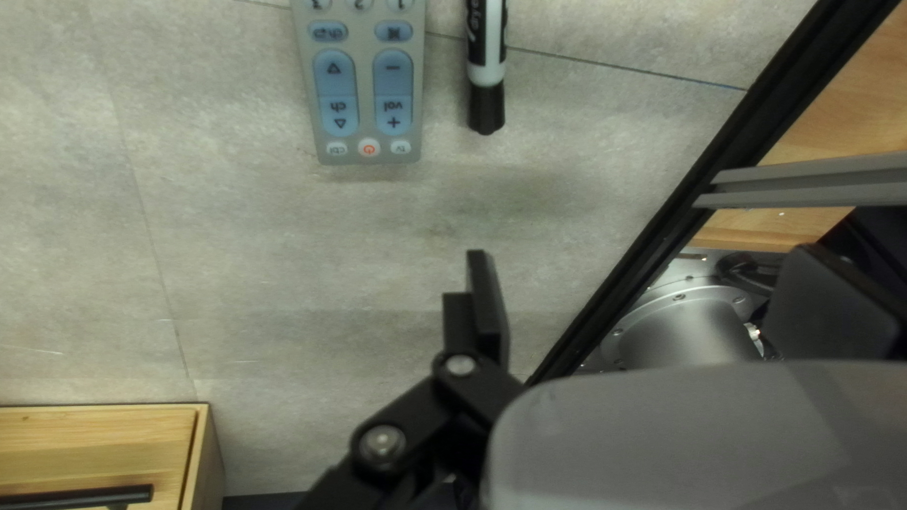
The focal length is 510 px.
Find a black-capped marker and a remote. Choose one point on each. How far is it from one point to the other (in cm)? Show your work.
Black-capped marker: at (486, 71), depth ≈ 21.0 cm
Remote: at (366, 104), depth ≈ 20.9 cm
Gap across the image ≈ 5.1 cm
Depth gap = 21.0 - 20.9 = 0.1 cm
Distance = √(gap across the image² + depth gap²) = √(5.1² + 0.1²) = 5.1 cm
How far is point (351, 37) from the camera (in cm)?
18.6
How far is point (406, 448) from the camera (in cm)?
9.4
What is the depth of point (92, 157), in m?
0.24
